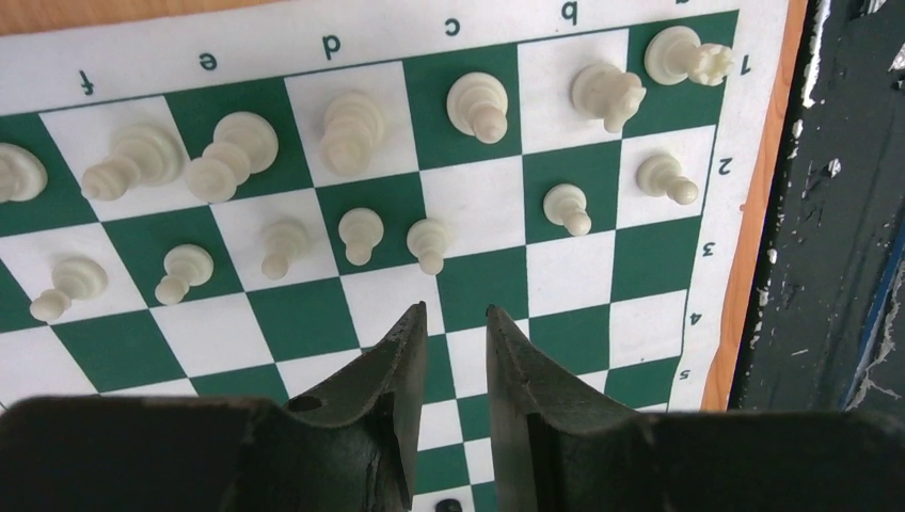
How far are the tips of the gripper jaws from the board at 610,293?
[A] 0.141 meters
[B] 0.086 meters
Answer: [B] 0.086 meters
